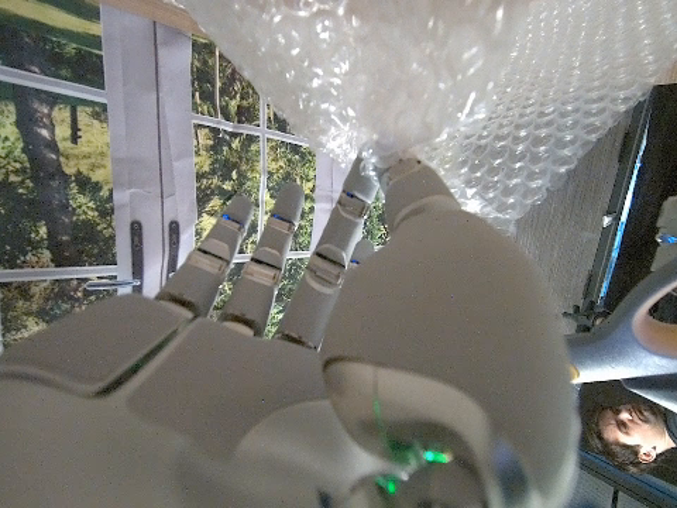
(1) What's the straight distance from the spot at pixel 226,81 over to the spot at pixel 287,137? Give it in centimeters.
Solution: 12.4
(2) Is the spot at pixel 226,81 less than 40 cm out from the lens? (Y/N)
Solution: N
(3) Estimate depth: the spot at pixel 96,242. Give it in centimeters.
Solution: 40.1
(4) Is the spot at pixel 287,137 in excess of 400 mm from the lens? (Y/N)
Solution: Y
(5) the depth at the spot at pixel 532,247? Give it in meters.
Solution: 1.678
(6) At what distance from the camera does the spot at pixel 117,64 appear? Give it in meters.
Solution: 0.395
